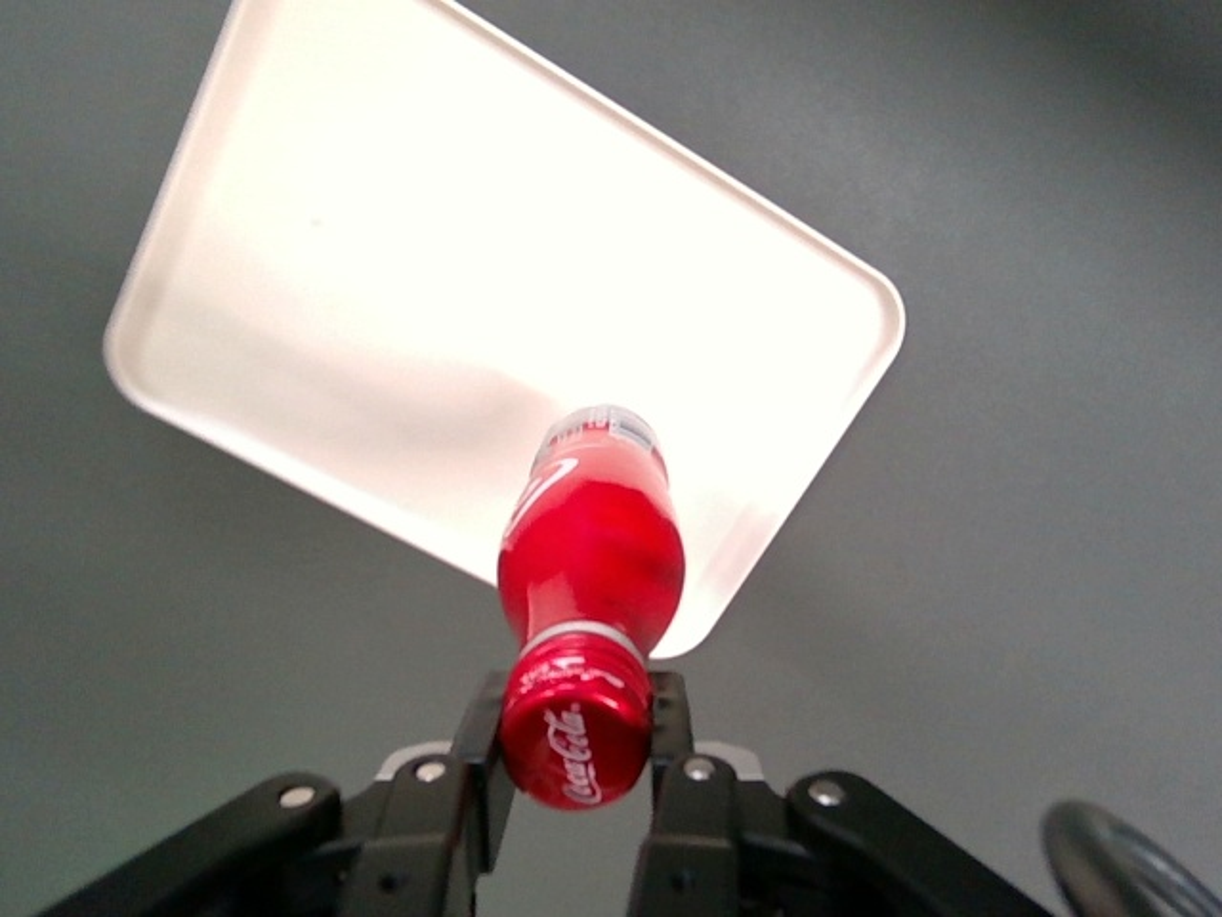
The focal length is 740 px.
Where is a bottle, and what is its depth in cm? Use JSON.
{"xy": [592, 549], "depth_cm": 17.0}
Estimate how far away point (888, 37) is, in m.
0.38
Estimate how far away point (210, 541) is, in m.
0.44
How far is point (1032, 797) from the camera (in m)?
0.52
